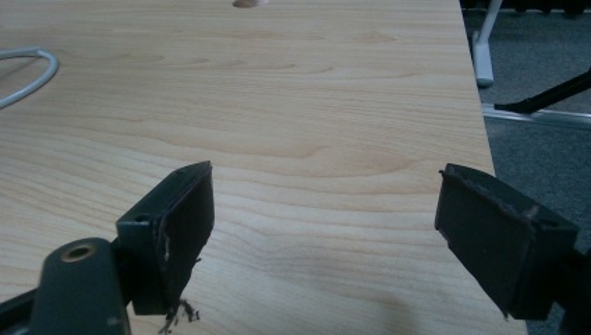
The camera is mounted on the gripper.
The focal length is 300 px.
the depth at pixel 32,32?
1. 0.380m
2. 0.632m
1. 0.380m
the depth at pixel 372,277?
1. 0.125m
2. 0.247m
1. 0.125m
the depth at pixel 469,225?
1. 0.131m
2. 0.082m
2. 0.082m
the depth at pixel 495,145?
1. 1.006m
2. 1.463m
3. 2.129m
1. 1.006m
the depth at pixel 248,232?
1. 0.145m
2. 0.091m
1. 0.145m
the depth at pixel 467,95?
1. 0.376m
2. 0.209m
2. 0.209m
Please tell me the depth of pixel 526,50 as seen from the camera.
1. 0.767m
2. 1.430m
2. 1.430m
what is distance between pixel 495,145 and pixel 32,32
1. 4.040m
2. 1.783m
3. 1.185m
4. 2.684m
3. 1.185m
